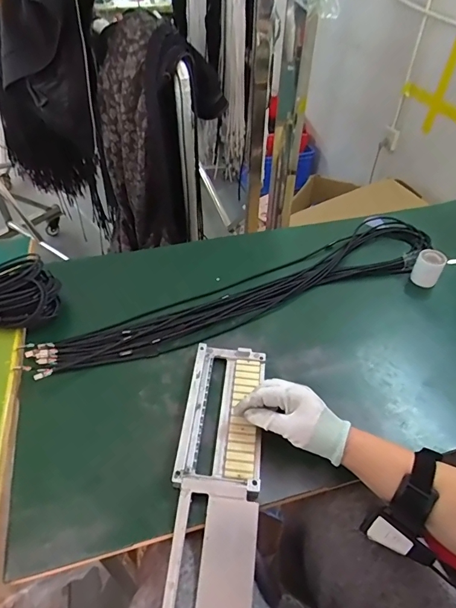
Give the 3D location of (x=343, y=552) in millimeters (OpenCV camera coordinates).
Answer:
(131, 282, 462)

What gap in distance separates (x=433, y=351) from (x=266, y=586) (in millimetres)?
407

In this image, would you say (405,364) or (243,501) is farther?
(405,364)

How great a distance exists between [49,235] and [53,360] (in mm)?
1589

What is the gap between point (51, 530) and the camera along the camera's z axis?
442mm

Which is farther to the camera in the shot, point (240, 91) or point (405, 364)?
point (240, 91)

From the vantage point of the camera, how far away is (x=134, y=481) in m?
0.48

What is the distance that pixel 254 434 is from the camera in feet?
1.67

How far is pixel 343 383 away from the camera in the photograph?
23.05 inches

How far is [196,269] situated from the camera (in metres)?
0.83

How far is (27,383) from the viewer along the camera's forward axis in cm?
54.8

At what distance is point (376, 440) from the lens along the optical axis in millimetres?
466

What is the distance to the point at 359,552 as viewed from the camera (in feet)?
1.50

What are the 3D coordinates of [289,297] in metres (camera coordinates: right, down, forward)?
(0.104, -0.011, 0.691)

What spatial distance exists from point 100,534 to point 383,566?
311 millimetres

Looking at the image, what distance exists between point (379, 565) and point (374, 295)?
40.1 cm

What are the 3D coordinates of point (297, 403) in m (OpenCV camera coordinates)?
(0.082, 0.118, 0.482)

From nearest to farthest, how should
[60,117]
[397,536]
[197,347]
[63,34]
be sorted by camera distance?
1. [397,536]
2. [197,347]
3. [63,34]
4. [60,117]

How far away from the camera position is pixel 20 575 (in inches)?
15.99

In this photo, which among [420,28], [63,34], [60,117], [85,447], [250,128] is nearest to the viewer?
[85,447]

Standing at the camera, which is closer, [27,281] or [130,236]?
[27,281]

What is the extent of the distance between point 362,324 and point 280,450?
0.871 ft

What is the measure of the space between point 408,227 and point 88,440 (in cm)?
69.9
